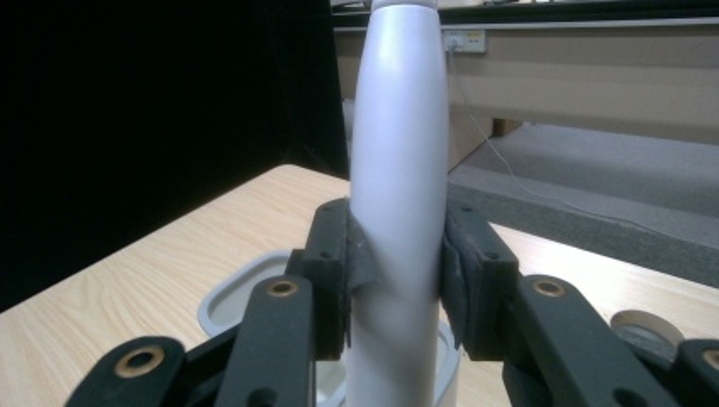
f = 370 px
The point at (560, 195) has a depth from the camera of 62.1 in.
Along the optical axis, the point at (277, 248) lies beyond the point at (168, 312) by 2.9 in.
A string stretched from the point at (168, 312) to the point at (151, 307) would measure 1.0 in.
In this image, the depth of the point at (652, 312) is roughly 12.3 in.
